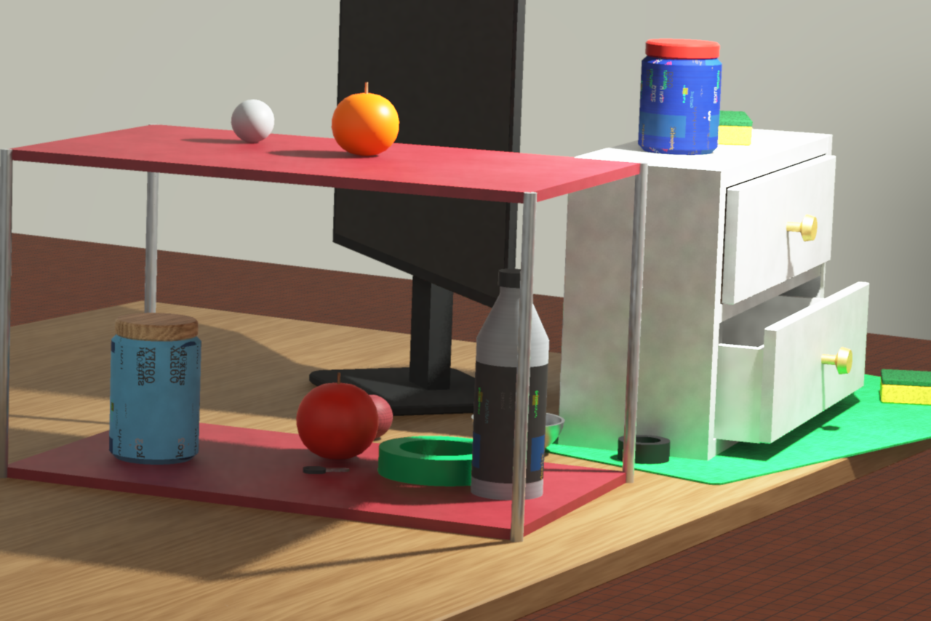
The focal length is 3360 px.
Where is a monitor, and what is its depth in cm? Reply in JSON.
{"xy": [430, 238], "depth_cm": 345.6}
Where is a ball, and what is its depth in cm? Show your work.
Location: (252, 121)
Edge pixels: (252, 99), (252, 142)
Span in pixels = 142 − 99 = 43 px
Physical span ≈ 3.9 cm
Distance from the camera = focal length × physical span ÷ span in pixels = 3360 × 3.9 ÷ 43 = 304.7 cm
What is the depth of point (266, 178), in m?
2.904
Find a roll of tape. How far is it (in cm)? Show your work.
Location: (427, 460)
Edge pixels: (378, 458), (471, 462)
Span in pixels = √((471 − 378)² + (462 − 458)²) = 93 px
Physical span ≈ 8.9 cm
Distance from the camera = focal length × physical span ÷ span in pixels = 3360 × 8.9 ÷ 93 = 321.5 cm
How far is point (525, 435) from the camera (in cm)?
284.2
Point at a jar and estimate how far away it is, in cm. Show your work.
Location: (155, 388)
Edge pixels: (153, 464), (156, 313)
Span in pixels = √((156 − 153)² + (464 − 313)²) = 151 px
Physical span ≈ 14.0 cm
Distance from the camera = focal length × physical span ÷ span in pixels = 3360 × 14.0 ÷ 151 = 311.5 cm
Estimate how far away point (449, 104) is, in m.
3.398
